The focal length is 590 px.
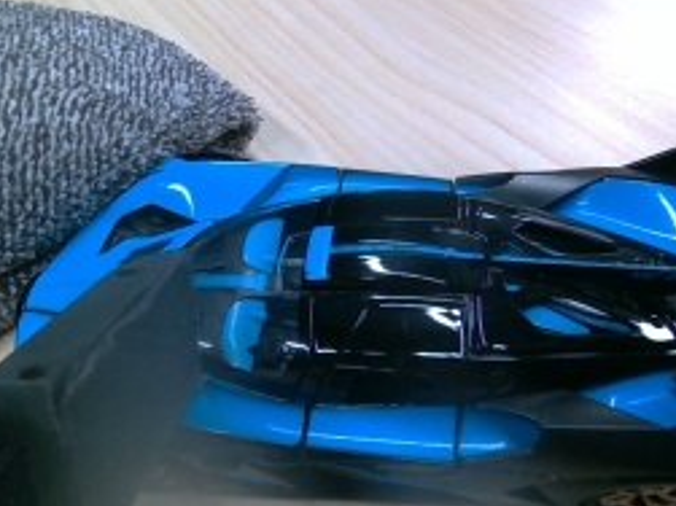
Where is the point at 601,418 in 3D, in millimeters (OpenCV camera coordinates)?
(41, 25, 87)

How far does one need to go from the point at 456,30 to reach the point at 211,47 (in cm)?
8.6

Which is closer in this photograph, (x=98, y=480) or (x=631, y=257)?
(x=98, y=480)

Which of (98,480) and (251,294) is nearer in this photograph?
(98,480)

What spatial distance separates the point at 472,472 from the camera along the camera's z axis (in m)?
0.092

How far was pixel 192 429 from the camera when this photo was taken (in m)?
0.088

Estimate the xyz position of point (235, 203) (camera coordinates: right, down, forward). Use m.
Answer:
(-0.021, -0.010, 0.124)

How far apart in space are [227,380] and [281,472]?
1.9cm

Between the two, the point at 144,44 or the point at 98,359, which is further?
the point at 144,44

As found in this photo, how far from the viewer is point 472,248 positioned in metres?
0.100

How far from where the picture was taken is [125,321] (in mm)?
71

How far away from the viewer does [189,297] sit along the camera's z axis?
3.42 inches

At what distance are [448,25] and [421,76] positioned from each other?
34 mm

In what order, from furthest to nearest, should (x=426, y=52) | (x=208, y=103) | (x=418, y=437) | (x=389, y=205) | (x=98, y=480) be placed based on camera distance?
(x=426, y=52), (x=208, y=103), (x=389, y=205), (x=418, y=437), (x=98, y=480)

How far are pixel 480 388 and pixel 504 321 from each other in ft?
0.038

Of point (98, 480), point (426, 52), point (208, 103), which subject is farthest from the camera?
point (426, 52)

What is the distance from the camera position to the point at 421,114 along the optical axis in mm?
177

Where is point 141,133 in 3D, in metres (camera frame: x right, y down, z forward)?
(-0.044, -0.027, 0.136)

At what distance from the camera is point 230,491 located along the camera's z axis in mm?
108

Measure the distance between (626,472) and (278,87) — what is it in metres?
0.149

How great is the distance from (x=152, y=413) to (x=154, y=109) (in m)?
0.086

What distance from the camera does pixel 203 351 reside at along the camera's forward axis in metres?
0.100

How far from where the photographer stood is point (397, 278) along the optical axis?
98 millimetres
